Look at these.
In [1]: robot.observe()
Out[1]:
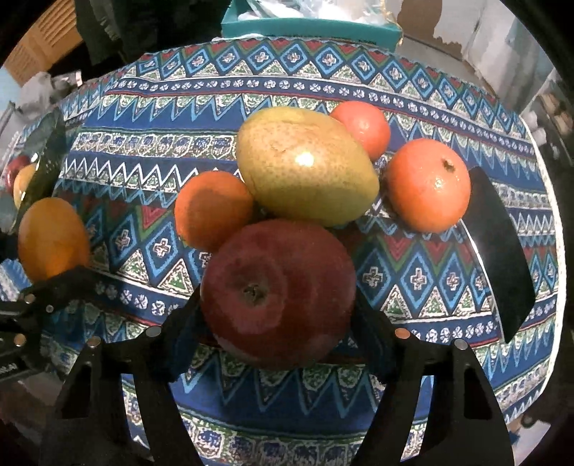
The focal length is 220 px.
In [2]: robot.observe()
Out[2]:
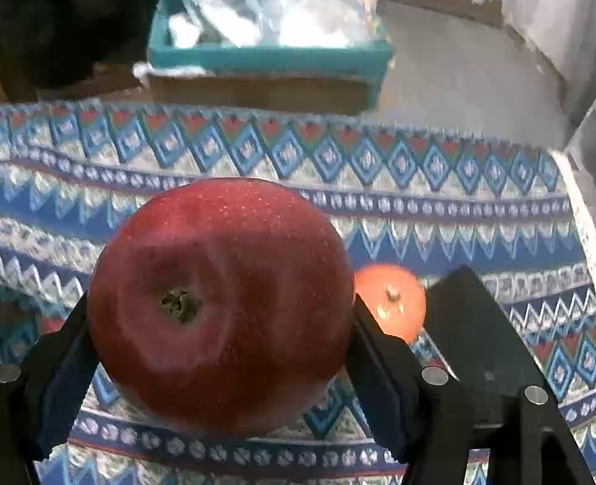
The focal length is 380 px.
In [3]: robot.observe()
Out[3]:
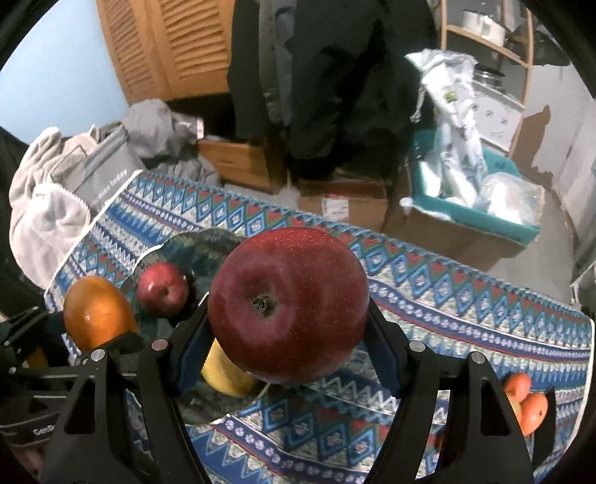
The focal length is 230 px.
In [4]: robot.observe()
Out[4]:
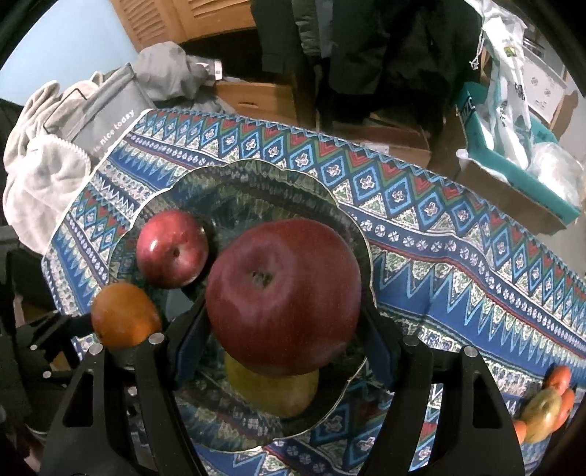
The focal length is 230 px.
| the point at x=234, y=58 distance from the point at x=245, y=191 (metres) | 0.772 |
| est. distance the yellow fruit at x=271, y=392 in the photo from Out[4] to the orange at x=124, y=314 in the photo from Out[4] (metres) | 0.113 |
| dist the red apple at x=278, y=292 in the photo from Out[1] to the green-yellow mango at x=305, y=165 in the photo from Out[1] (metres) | 0.052 |
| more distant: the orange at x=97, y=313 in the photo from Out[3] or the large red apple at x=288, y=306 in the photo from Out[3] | orange |
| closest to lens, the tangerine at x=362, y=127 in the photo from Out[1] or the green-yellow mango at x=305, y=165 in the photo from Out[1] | green-yellow mango |
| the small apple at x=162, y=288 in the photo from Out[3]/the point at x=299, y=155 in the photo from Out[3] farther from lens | point at x=299, y=155 in the photo from Out[3] |
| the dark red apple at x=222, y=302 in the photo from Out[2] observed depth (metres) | 0.074 |
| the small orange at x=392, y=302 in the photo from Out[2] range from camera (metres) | 0.239 |
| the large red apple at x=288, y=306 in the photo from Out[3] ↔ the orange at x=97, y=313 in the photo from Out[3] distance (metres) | 0.128 |
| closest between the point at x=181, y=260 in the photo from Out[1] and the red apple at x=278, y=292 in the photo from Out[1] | red apple at x=278, y=292 in the photo from Out[1] |
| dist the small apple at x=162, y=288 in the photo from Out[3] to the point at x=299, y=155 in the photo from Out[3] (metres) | 0.406 |
